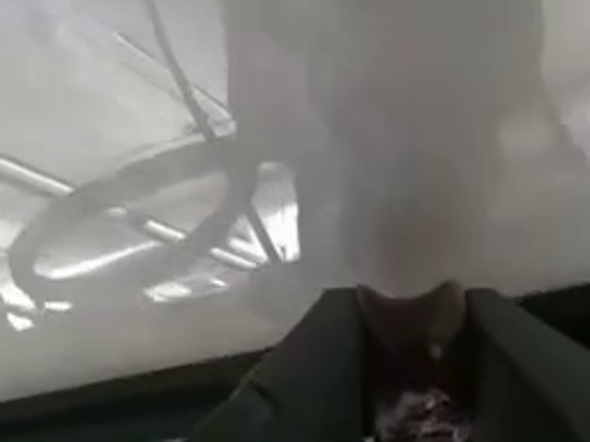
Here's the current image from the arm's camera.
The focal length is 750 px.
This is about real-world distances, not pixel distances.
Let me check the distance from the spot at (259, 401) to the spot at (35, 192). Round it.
5 centimeters
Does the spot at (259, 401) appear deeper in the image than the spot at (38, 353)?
Nope
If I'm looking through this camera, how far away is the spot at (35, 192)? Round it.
10 centimeters
